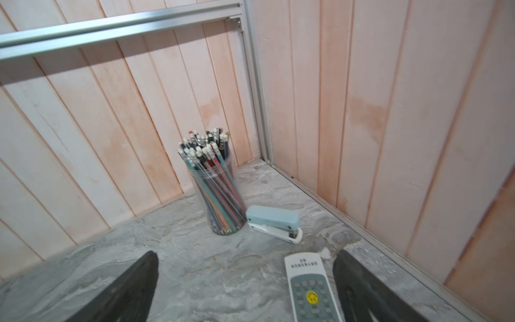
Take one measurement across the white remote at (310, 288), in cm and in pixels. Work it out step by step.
Physical size ≈ 5.3 cm
Opposite edges: (290, 293), (329, 285)
Size in pixels = √((329 - 290)² + (293 - 285)²) = 40 px
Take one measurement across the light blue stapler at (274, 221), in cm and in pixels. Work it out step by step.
Physical size ≈ 5.3 cm
Opposite edges: (270, 235), (279, 208)
Size in pixels = √((279 - 270)² + (235 - 208)²) = 28 px
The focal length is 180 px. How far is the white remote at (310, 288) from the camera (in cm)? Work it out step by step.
Depth = focal length × physical size / size in pixels = 180 × 5.3 / 40 = 23.9 cm
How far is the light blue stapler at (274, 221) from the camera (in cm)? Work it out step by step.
Depth = focal length × physical size / size in pixels = 180 × 5.3 / 28 = 34.1 cm
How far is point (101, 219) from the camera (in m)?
0.466
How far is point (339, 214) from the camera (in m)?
0.403
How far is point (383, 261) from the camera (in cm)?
26.6
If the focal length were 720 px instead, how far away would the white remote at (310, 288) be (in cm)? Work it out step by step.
Depth = focal length × physical size / size in pixels = 720 × 5.3 / 40 = 95.4 cm
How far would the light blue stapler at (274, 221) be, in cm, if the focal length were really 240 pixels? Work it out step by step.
Depth = focal length × physical size / size in pixels = 240 × 5.3 / 28 = 45.4 cm
